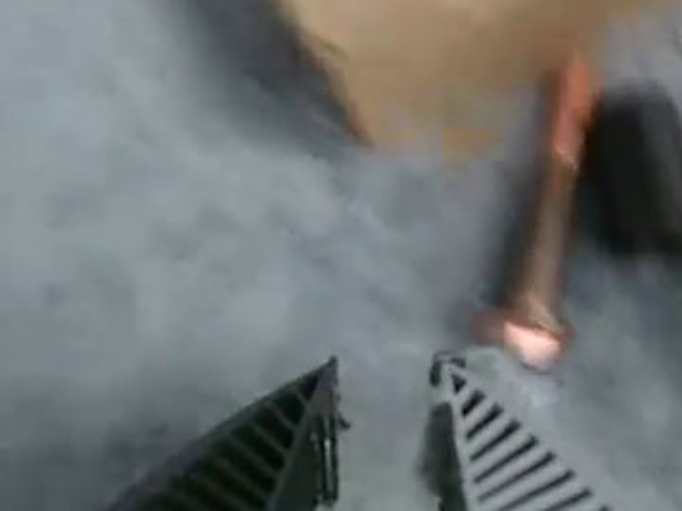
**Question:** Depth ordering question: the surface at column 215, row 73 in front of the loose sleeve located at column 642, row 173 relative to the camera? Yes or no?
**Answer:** no

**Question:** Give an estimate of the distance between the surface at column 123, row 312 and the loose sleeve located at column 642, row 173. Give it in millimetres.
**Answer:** The actual distance between the surface at column 123, row 312 and the loose sleeve located at column 642, row 173 is close to 128 millimetres.

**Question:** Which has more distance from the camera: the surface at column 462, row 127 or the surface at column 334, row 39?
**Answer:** Between the surface at column 334, row 39 and the surface at column 462, row 127, the more distant from the lens is the surface at column 462, row 127.

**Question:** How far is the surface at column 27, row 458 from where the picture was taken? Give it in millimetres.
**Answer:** Along the camera's viewing axis, the surface at column 27, row 458 is 211 millimetres out.

